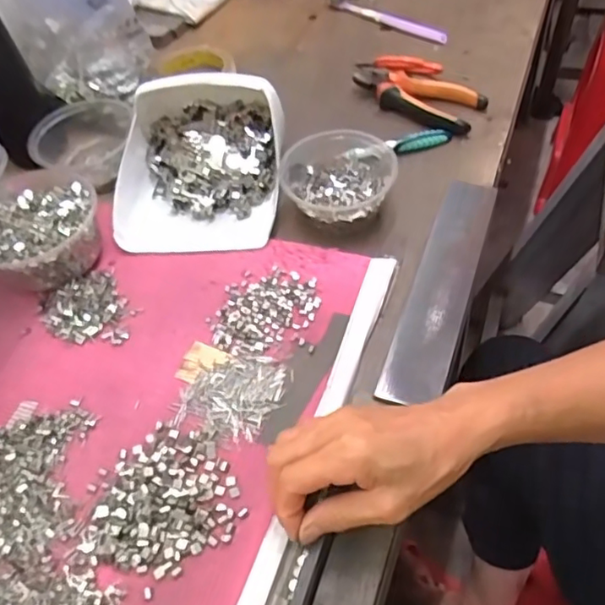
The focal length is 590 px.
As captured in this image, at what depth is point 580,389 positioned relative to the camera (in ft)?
1.173

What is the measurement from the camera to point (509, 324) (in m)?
1.255

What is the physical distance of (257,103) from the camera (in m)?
0.605

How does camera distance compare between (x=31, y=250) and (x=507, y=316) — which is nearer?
(x=31, y=250)

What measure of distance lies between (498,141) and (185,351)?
0.389 m

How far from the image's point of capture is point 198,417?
0.448 metres

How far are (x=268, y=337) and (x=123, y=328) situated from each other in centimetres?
12.4

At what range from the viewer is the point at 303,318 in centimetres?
48.9

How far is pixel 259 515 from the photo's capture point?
398 millimetres

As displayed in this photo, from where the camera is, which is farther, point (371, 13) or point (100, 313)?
point (371, 13)

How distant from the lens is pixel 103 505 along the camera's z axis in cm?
41.0

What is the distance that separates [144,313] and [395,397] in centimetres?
22.4

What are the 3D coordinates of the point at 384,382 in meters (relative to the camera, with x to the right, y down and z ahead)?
(0.064, 0.062, 0.453)

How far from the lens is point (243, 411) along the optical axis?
1.467ft

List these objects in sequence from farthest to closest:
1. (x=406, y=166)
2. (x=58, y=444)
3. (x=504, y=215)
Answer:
(x=504, y=215) → (x=406, y=166) → (x=58, y=444)

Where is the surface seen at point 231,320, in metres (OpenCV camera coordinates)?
(-0.058, 0.015, 0.494)

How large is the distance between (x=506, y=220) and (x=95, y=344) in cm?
119.5

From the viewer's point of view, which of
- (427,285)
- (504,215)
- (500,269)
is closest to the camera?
(427,285)

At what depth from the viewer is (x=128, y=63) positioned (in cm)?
67.3

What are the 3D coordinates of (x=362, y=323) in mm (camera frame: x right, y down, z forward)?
(50, 17, 481)

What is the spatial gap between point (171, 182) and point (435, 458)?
0.384 m

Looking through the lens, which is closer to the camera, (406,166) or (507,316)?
(406,166)

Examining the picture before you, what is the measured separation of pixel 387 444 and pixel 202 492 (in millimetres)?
148
